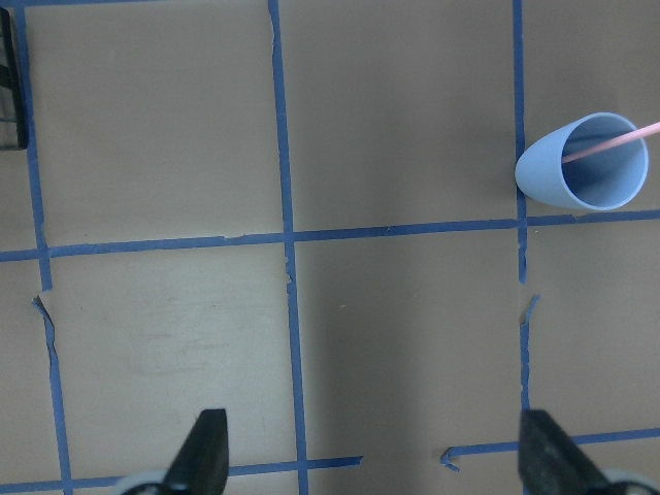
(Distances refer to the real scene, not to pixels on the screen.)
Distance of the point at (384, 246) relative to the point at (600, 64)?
~0.287 m.
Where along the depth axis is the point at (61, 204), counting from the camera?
~0.461 m.
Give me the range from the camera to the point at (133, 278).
~0.470 m.
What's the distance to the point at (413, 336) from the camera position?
~0.492 m.
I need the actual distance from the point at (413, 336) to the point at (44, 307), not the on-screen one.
~0.366 m.
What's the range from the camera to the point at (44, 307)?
~0.467 m.
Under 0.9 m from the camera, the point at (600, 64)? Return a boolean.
True
